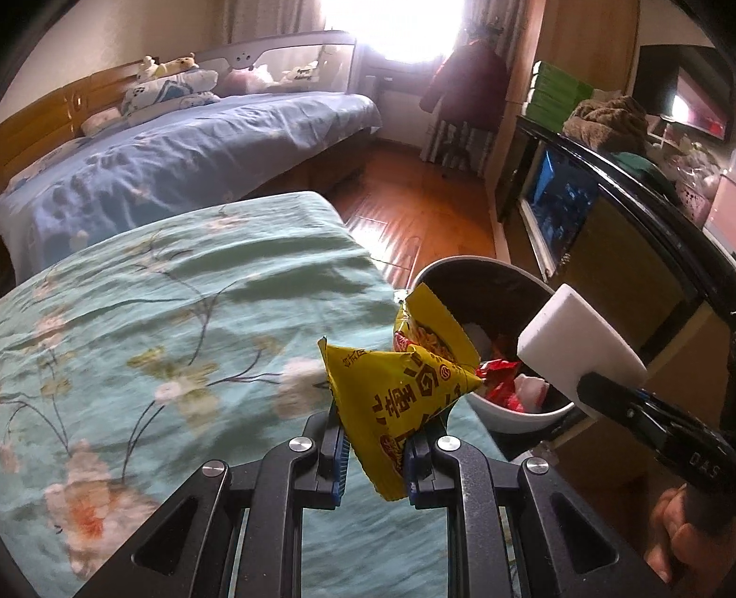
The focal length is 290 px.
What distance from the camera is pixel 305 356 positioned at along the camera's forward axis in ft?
0.588

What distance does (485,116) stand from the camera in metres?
1.607

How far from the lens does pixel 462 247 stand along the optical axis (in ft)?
4.152

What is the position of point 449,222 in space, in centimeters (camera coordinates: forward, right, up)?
(143.1, 41.9, 40.0)

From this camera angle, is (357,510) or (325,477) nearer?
(325,477)

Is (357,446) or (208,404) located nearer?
(357,446)

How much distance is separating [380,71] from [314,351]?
8.575 feet

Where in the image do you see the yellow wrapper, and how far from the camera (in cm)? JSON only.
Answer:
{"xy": [406, 406], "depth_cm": 8.4}

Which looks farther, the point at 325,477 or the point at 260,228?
the point at 260,228

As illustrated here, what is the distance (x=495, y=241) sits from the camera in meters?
1.304

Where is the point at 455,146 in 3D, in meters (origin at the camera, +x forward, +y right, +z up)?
(2.027, 0.686, 1.225)

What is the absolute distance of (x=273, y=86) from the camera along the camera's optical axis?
4.986ft

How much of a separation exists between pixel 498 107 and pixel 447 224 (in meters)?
1.058

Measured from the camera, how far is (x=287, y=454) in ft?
0.239

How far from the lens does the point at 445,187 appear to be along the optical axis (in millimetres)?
1801

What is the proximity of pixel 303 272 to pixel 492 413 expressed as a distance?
179mm

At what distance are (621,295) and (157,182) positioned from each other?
0.823 metres

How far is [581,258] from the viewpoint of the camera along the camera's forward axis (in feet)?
1.548
